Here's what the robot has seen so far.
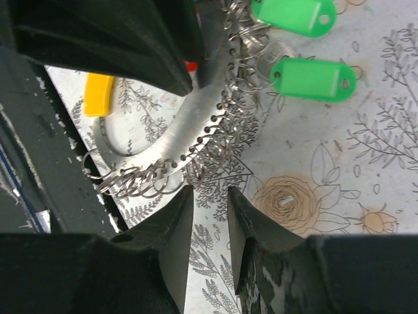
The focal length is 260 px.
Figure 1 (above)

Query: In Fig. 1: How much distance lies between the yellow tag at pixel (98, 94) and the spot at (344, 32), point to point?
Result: Best guess: 15.7 centimetres.
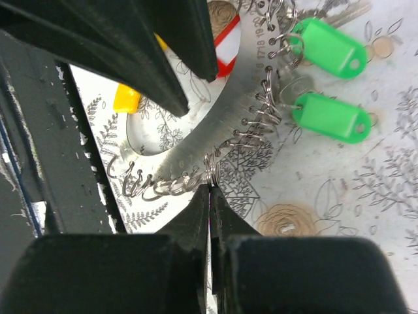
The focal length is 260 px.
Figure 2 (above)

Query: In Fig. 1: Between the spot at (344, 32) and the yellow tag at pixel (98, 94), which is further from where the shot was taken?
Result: The yellow tag at pixel (98, 94), I'd say.
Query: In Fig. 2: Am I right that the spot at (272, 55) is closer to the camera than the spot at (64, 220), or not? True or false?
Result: True
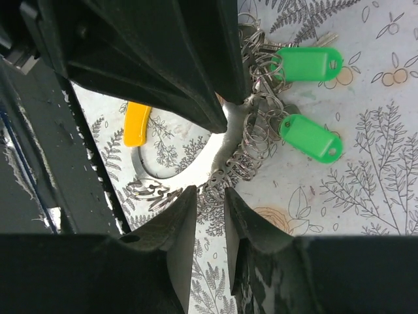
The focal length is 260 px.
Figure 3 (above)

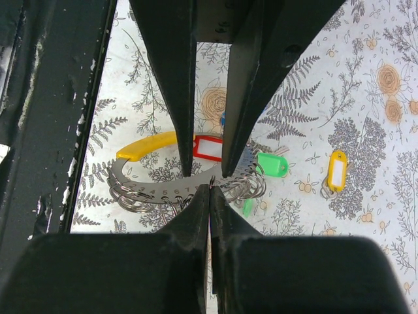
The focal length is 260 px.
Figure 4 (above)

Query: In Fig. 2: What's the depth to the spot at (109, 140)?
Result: Roughly 18.1 centimetres.
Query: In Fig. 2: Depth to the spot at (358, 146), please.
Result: Approximately 15.7 centimetres.
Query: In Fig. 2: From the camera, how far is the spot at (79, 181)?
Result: It's about 18.7 centimetres away.
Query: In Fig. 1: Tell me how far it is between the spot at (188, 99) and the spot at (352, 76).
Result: About 9.8 centimetres apart.
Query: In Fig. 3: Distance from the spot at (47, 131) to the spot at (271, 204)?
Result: I get 19.3 centimetres.
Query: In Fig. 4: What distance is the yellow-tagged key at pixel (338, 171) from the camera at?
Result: Roughly 29.3 centimetres.
